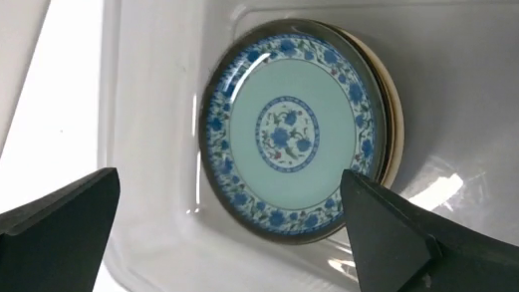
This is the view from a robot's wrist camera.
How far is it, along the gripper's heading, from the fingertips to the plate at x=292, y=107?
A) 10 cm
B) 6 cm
A
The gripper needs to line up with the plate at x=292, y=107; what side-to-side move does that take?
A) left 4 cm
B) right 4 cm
B
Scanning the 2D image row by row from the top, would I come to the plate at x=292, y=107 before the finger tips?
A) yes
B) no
A
